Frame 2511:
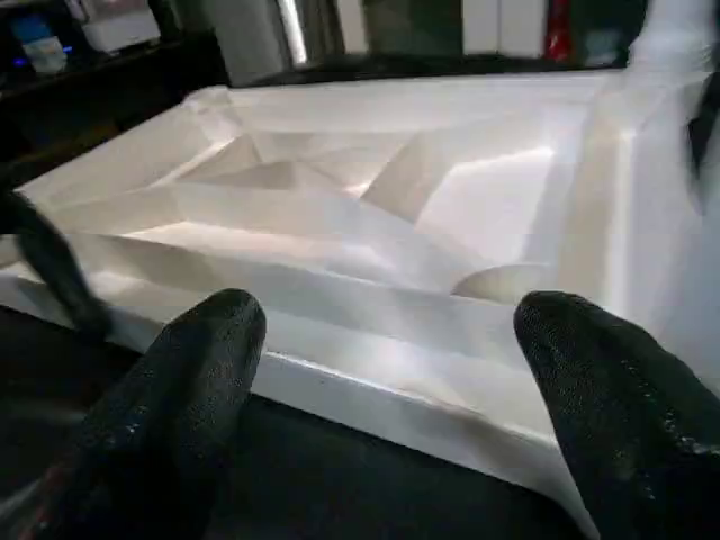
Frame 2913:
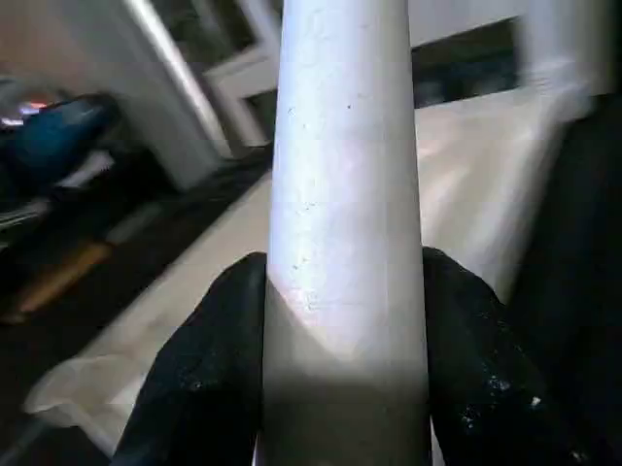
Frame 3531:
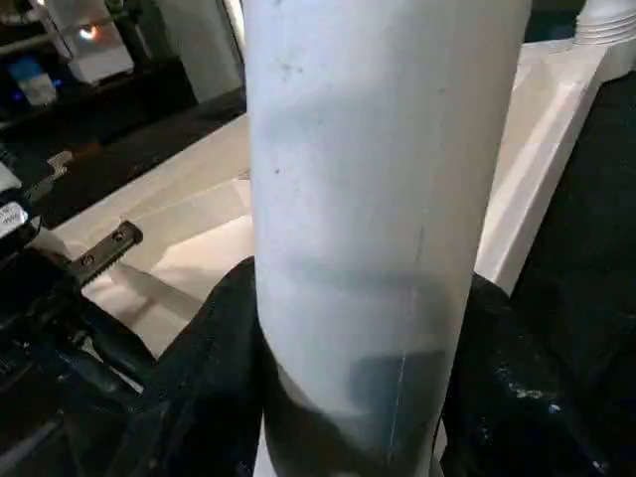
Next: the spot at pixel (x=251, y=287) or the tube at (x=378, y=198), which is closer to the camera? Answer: tube at (x=378, y=198)
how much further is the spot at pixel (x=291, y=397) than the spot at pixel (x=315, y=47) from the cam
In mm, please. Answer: 24
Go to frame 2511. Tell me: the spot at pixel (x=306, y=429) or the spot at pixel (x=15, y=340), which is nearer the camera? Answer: spot at pixel (x=306, y=429)
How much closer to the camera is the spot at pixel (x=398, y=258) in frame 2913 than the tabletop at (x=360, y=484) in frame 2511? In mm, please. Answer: 86
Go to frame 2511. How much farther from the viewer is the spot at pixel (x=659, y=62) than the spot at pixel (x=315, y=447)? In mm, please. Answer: 158
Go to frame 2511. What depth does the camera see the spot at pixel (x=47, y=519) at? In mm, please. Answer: 48
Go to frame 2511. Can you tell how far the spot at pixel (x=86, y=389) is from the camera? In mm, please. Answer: 234
